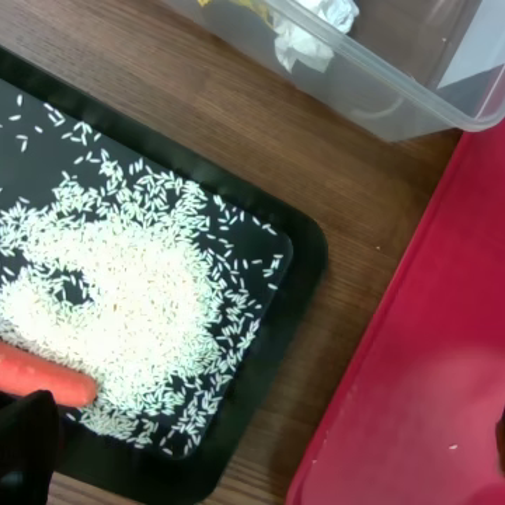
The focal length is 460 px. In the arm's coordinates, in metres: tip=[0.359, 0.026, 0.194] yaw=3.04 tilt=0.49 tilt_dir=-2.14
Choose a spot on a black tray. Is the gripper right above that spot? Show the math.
Black tray: pixel (138, 474)
Spot straight below the gripper: (207, 299)
Gap right in the picture ≈ -0.042 m
Gap up in the picture ≈ -0.108 m
Picture right, in the arm's axes = (cos(yaw), sin(yaw)) = (cos(3.04), sin(3.04)) = (-0.995, 0.101)
Picture up, in the arm's axes = (-sin(yaw), cos(yaw)) = (-0.101, -0.995)
Move = gap right × picture right + gap up × picture up = -0.042 × (-0.995, 0.101) + (-0.108) × (-0.101, -0.995) = (0.053, 0.103) m
Target = tip + move = (0.359, 0.026) + (0.053, 0.103) = (0.412, 0.129) m
Distance to move = √(0.053² + 0.103²) = 0.116 m
Lined up (within 0.02 m)? 0.116 ≥ 0.02, so no
